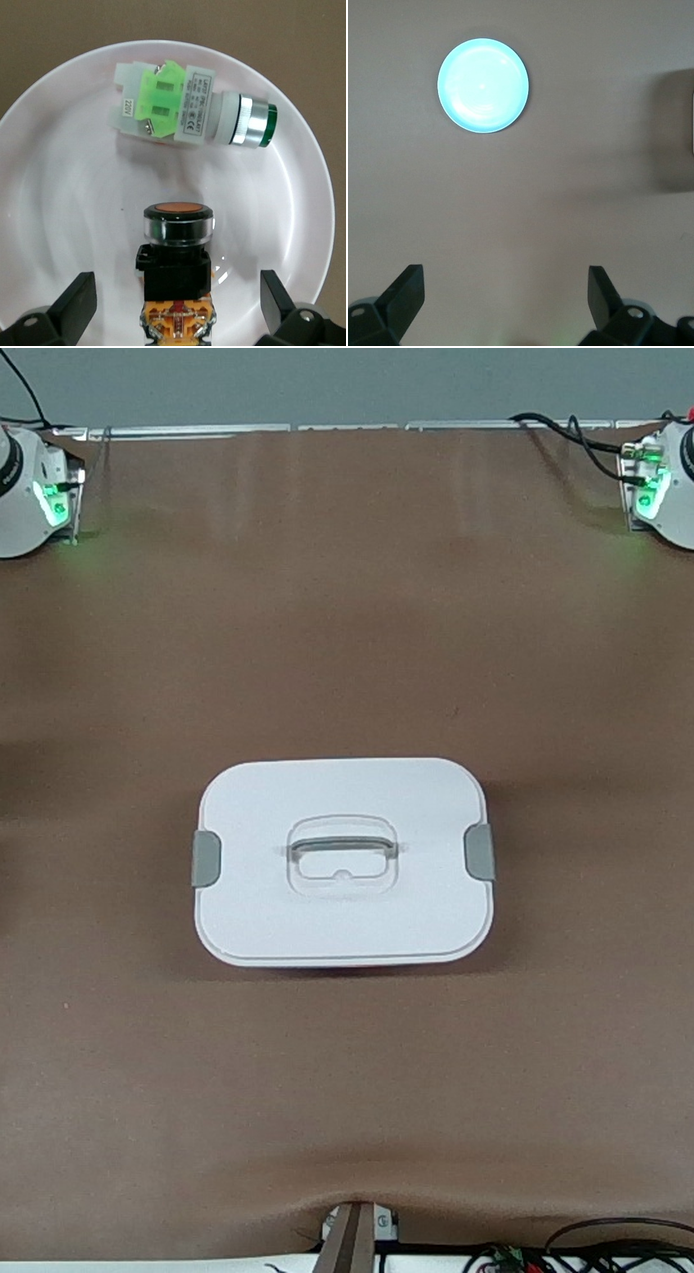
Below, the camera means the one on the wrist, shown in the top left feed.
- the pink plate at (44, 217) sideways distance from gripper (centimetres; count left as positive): +7.3
